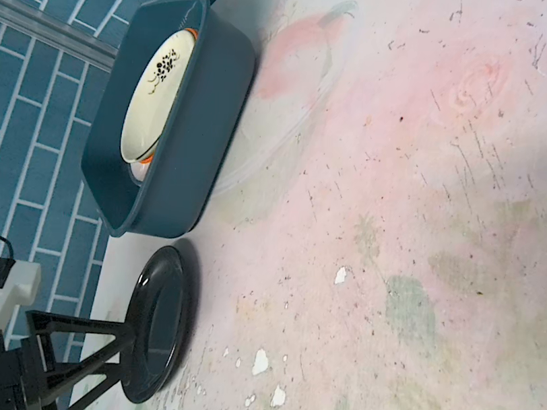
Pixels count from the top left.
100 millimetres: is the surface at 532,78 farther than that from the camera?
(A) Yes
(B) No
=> (A) Yes
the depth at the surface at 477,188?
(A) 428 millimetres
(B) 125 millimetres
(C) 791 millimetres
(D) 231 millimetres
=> (D) 231 millimetres
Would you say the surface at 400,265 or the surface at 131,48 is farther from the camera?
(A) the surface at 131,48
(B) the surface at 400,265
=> (A) the surface at 131,48
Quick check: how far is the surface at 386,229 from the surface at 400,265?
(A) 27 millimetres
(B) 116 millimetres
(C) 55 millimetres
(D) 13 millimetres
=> (A) 27 millimetres
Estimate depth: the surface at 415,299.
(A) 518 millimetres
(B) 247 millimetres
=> (B) 247 millimetres
